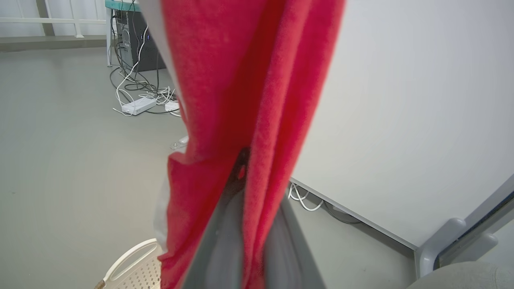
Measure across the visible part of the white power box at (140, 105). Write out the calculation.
True span ≈ 20.7 cm
Endpoints: (123, 112), (156, 100)
Apparent span = sqrt((156 - 123)^2 + (112 - 100)^2) = 35 px
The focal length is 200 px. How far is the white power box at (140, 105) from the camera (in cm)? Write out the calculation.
Depth = focal length * true span / apparent span = 200 * 20.7 / 35 = 118.3 cm
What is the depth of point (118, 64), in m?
1.677
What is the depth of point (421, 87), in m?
0.460
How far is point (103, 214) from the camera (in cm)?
59.8
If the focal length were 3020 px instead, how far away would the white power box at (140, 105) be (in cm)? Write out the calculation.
Depth = focal length * true span / apparent span = 3020 * 20.7 / 35 = 1786.1 cm
